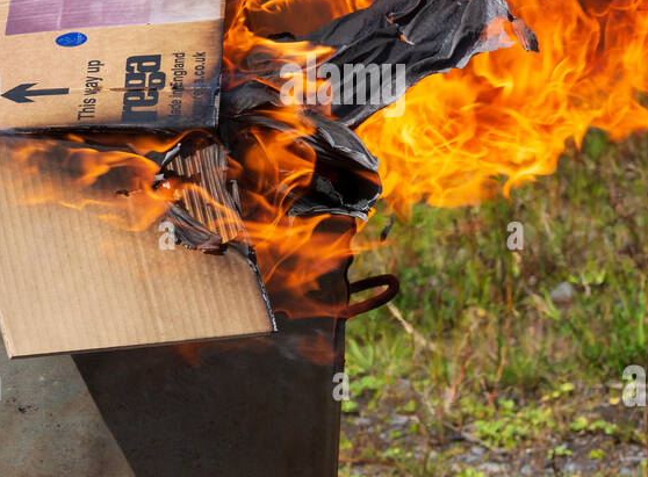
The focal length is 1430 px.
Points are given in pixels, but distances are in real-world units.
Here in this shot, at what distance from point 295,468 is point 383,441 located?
1772mm

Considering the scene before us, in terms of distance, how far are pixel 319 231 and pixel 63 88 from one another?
0.54 meters

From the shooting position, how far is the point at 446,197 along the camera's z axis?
3.16 meters

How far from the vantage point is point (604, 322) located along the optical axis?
16.0 ft

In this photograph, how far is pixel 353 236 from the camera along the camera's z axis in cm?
275

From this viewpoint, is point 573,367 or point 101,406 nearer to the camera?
point 101,406

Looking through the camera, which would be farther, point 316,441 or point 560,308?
point 560,308

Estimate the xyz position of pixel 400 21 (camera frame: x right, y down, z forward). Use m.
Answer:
(0.15, -0.42, 2.74)

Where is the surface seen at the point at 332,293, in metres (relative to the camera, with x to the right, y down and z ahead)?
(0.02, 0.10, 2.79)

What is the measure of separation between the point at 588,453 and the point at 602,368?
44 centimetres

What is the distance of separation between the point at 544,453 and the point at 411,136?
1.82m

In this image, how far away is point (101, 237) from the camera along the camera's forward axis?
248cm

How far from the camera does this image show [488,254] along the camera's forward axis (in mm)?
5204

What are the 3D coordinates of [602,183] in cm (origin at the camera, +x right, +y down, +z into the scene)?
(106, -21, 545)

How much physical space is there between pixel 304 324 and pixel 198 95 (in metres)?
0.52

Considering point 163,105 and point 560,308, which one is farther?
point 560,308

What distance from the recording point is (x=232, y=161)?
2.57 metres

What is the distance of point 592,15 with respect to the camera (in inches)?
122

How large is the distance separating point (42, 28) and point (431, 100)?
84 cm

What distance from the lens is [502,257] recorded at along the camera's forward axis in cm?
518

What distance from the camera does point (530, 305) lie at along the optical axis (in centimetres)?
511
